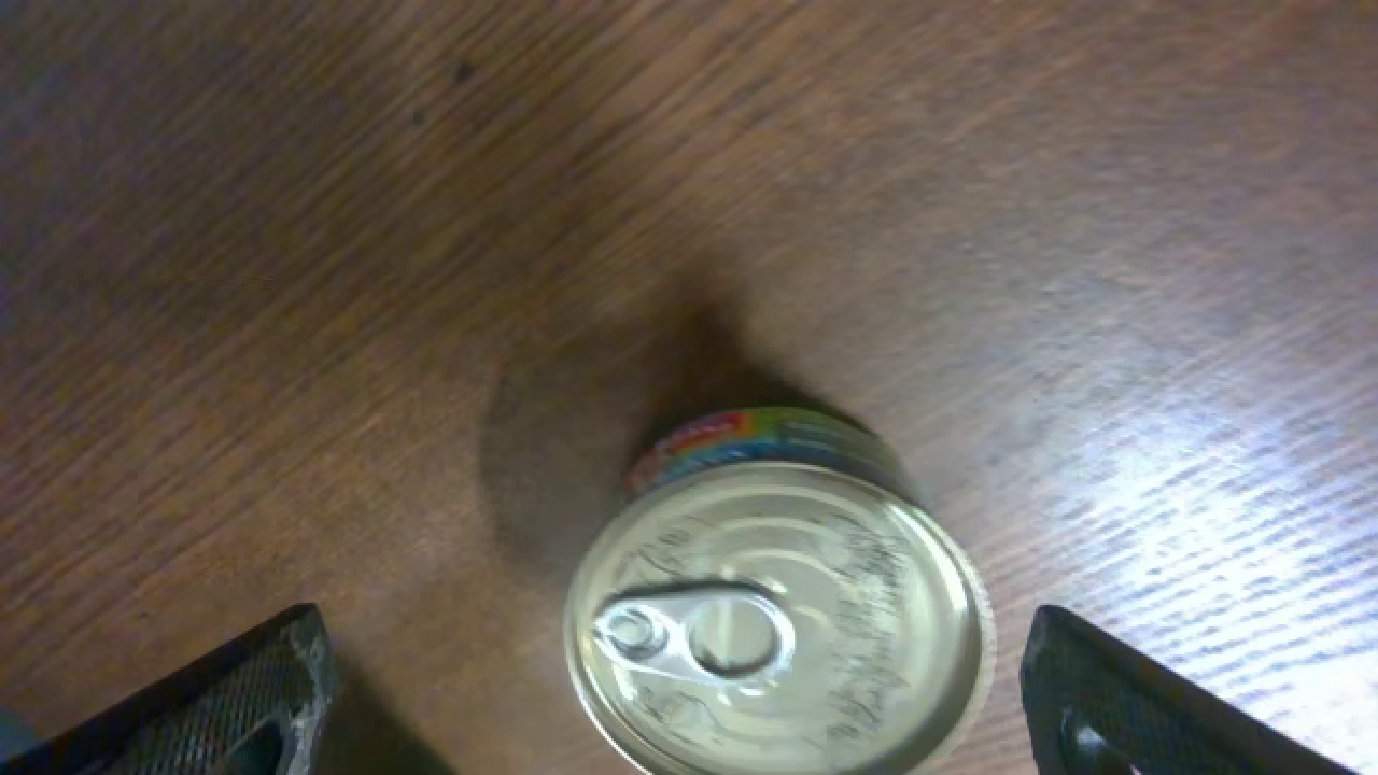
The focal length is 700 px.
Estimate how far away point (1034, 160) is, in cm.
13.0
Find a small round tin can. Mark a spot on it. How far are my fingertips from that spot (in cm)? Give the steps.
Where the fingertips would meet: pixel (681, 641), depth: about 9.5 cm
Small round tin can: pixel (782, 625), depth: about 12.9 cm
Ahead = object depth - fingertip depth = 12.9 - 9.5 = 3.4 cm
Right of the fingertips: about 1.9 cm
Down from the fingertips: about 1.0 cm
Distance = sqrt(ahead^2 + right^2 + down^2) = sqrt(3.4^2 + 1.9^2 + 1.0^2) = 4.0 cm
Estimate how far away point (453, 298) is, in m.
0.148
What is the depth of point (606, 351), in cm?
14.8
